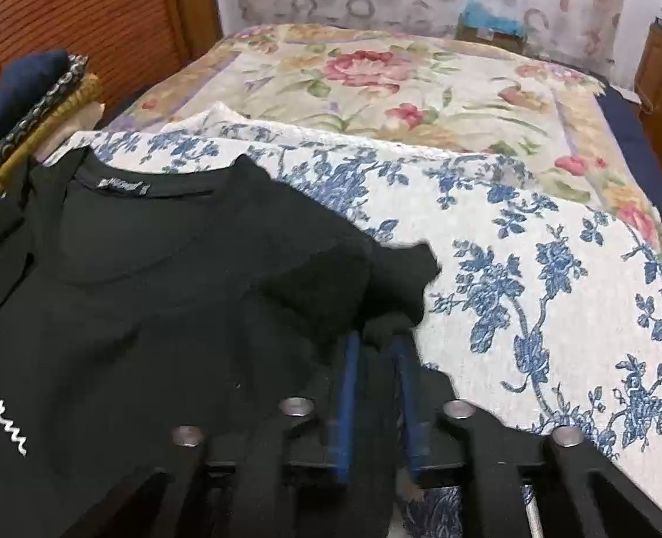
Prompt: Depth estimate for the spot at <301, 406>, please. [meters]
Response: approximately 0.082 meters

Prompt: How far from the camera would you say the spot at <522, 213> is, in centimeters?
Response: approximately 17.7 centimeters

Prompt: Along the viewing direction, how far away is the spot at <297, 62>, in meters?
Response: approximately 0.954 meters

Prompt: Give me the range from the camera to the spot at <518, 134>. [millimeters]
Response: approximately 654 millimeters

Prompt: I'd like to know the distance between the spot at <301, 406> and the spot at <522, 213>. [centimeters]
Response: approximately 16.1 centimeters

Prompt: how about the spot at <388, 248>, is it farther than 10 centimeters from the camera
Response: yes

